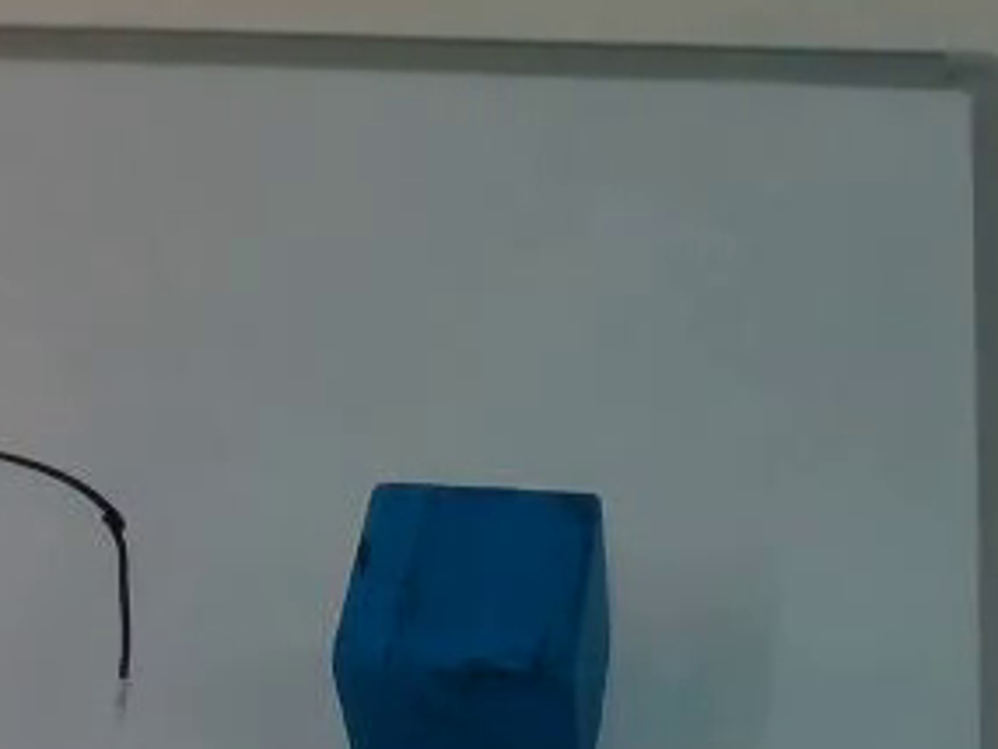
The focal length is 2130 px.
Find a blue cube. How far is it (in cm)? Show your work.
Position in the image: (474, 642)
Opposite edges: (334, 641), (607, 654)
Span in the image = √((607 − 334)² + (654 − 641)²) = 273 px
Physical span ≈ 5.8 cm
Depth = focal length × physical span ÷ span in the image = 2130 × 5.8 ÷ 273 = 45.3 cm
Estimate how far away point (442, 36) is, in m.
0.66
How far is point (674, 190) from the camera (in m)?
0.60
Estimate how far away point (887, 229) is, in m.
0.59
